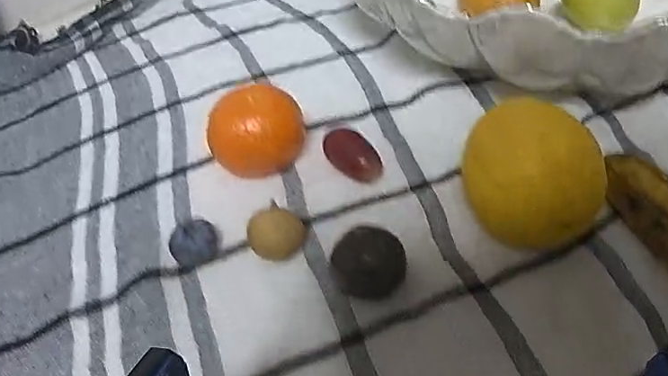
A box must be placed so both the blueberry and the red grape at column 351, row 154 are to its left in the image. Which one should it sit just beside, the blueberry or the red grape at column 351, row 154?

the red grape

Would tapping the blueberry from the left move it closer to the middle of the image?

yes

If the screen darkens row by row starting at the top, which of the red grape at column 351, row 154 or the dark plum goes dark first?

the red grape

